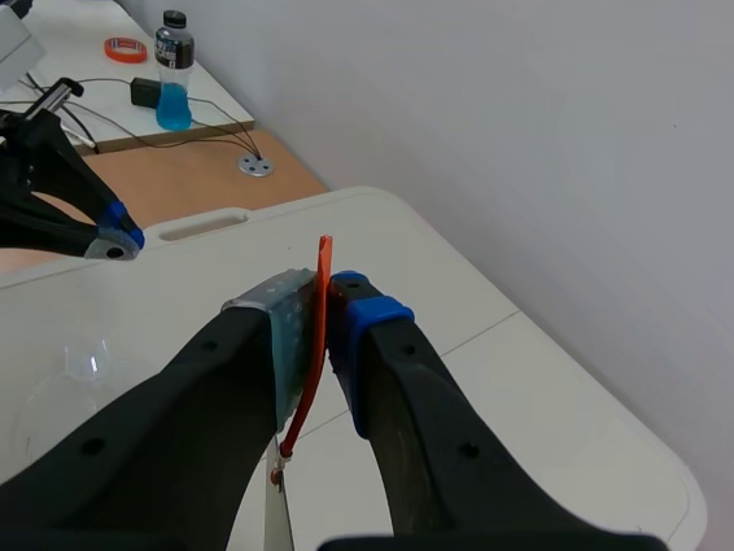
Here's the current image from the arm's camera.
Who's farther from the camera here, point (326,173) or point (231,390)? point (326,173)
i need the depth for point (432,93)
(Unit: m) Just the number. 0.761
I'm checking: point (266,58) further than 2 m from the camera? True or false? False.
How much is the distance from point (566,173) to point (432,93)? (Unit: m) Just the number. 0.240
How much distance separates the camera from point (525,222)? (Unit: m) Just the number. 0.714
